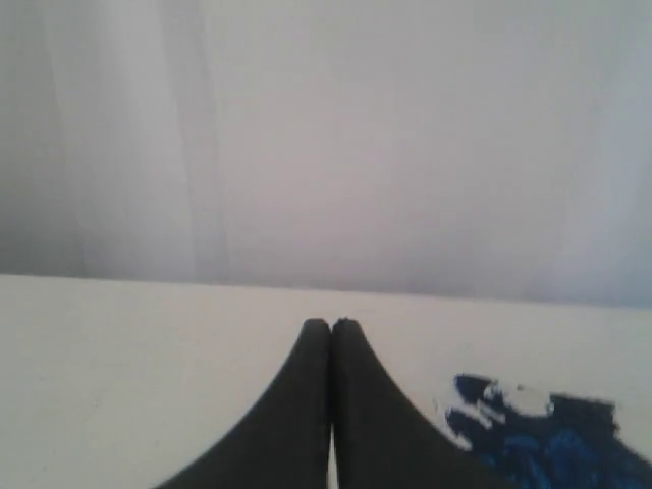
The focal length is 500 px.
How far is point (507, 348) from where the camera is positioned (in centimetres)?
59.9

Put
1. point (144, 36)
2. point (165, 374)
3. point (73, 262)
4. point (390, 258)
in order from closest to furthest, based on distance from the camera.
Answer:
point (165, 374)
point (144, 36)
point (390, 258)
point (73, 262)

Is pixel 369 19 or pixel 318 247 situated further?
pixel 318 247

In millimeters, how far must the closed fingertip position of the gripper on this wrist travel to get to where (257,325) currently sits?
517

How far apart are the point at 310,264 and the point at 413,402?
33.0 cm

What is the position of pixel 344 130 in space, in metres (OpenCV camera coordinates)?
(0.028, -0.127, 0.703)

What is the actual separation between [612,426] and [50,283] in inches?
27.34

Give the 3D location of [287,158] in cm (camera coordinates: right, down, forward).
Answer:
(-5.4, -9.2, 72.5)

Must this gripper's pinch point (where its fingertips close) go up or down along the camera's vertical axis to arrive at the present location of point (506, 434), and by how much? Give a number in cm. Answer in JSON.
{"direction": "down", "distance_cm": 15.4}

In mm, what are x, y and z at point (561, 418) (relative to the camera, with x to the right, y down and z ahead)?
(218, 181, 466)

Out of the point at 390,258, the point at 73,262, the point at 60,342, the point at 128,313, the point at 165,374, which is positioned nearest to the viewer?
the point at 165,374

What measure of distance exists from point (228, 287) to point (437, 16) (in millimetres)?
459

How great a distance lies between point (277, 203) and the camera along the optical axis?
751mm

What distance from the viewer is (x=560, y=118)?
2.209 feet

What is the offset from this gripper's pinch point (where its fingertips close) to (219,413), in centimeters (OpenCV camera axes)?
(-9.8, 14.2, 33.9)

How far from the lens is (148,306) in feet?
2.151

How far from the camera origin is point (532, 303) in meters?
0.768

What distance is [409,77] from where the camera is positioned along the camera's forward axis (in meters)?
0.671

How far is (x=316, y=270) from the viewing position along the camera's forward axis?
78.4 centimetres

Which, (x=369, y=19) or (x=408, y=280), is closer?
(x=369, y=19)

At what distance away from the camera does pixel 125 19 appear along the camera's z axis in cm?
67.2

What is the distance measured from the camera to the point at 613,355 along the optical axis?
1.962 feet

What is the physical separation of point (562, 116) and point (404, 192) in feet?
0.750

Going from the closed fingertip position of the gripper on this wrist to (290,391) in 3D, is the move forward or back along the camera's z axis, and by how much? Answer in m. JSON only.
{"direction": "back", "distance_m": 0.036}

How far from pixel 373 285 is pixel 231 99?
350mm

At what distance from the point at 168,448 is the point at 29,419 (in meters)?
0.132

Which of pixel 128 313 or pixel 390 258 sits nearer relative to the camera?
pixel 128 313
